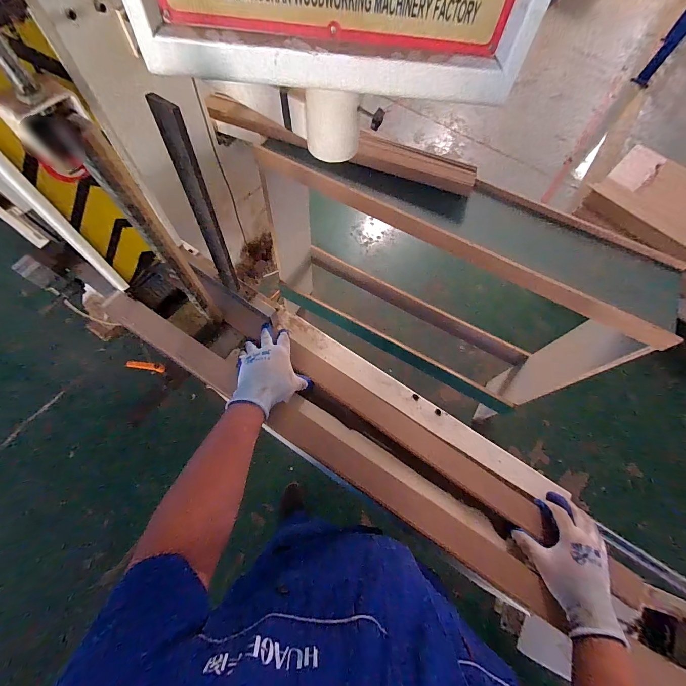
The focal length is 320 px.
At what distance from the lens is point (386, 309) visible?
5.502ft

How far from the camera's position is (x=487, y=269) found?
1634mm

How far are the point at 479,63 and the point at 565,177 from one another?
2450 mm

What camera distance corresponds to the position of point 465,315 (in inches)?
71.90

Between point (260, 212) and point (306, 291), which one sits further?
point (306, 291)

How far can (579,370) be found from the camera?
107.9 centimetres

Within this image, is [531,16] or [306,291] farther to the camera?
[306,291]

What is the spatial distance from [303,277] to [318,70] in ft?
3.82

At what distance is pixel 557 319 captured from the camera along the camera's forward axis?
1.38 m

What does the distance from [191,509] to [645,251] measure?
1.08 metres

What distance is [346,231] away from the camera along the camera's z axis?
1988mm

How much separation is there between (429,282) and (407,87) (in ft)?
5.17

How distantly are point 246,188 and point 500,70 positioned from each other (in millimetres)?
916

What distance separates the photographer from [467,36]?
0.36m

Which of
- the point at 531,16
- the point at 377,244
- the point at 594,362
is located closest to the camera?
the point at 531,16

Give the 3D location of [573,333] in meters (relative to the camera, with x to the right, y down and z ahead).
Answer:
(0.782, -0.033, 1.074)

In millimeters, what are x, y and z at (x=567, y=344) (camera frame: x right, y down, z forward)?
(785, 6, 1104)

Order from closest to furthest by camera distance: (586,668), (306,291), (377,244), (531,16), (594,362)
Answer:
(531,16) → (586,668) → (594,362) → (306,291) → (377,244)

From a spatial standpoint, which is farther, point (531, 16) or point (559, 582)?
point (559, 582)

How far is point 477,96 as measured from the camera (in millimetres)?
390

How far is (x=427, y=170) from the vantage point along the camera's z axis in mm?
836

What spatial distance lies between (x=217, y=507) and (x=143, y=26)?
557mm

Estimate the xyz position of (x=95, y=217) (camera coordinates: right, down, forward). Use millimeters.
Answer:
(-379, -192, 485)
